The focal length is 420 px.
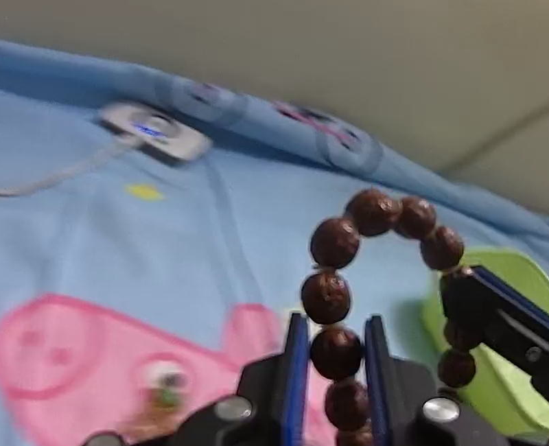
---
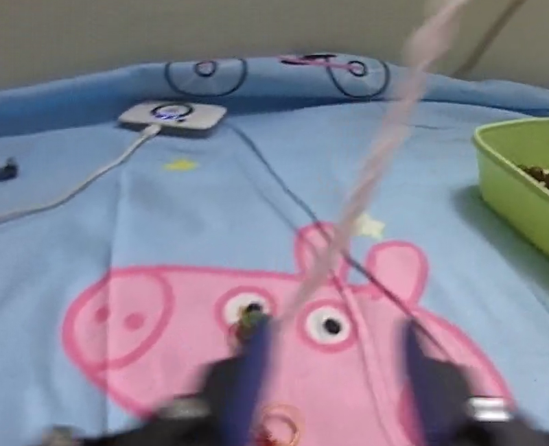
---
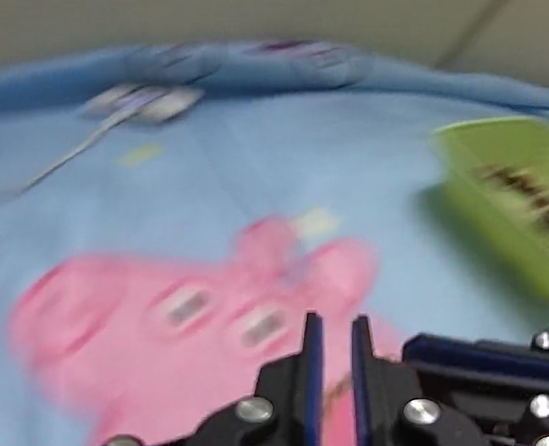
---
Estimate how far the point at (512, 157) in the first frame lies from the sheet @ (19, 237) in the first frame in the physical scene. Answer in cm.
54.9 cm.
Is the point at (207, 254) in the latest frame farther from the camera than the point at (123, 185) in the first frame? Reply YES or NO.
NO.
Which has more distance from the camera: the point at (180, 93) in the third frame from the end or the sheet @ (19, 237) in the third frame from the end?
The point at (180, 93) in the third frame from the end.
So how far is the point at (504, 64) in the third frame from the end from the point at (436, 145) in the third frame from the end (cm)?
12.9 cm.
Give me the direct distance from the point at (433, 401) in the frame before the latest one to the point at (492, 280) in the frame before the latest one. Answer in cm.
20.1 cm.
